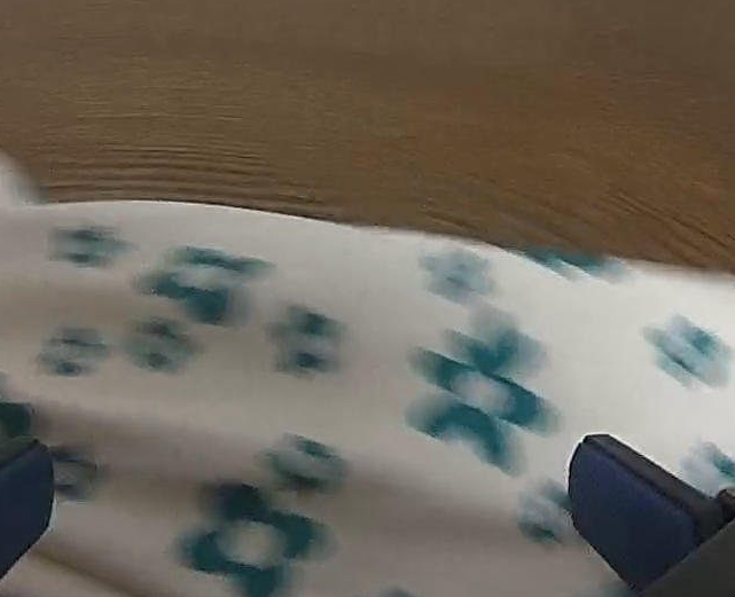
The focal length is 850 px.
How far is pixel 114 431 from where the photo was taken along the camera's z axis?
178mm

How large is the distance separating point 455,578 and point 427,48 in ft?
0.789

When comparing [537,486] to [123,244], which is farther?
[123,244]

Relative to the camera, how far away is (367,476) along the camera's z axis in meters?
0.174

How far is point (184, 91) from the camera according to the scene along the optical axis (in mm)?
319

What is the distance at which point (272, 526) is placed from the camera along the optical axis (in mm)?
171

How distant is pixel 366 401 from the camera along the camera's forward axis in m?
0.186

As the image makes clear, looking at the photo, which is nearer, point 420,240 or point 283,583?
point 283,583

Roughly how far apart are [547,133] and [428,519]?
17.9 cm

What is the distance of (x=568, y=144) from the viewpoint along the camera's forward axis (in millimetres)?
302

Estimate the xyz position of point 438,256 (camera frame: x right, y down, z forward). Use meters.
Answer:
(0.017, -0.010, 0.202)

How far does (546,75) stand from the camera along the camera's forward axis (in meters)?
0.335

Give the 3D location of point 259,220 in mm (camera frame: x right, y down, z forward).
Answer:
(-27, -19, 213)

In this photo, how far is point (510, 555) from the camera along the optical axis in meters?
0.168

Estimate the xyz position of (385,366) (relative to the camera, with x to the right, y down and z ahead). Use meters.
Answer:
(0.004, 0.015, 0.191)

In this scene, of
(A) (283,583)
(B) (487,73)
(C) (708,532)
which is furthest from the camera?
(B) (487,73)

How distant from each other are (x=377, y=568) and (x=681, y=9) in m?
0.329

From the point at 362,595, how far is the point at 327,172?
159 mm

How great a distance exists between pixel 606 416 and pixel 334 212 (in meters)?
0.123

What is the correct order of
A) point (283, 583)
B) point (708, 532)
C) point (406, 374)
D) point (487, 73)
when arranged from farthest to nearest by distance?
point (487, 73) → point (406, 374) → point (283, 583) → point (708, 532)

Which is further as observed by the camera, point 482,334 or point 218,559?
point 482,334

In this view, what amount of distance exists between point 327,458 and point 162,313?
0.055 meters

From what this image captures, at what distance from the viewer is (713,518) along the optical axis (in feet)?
0.331
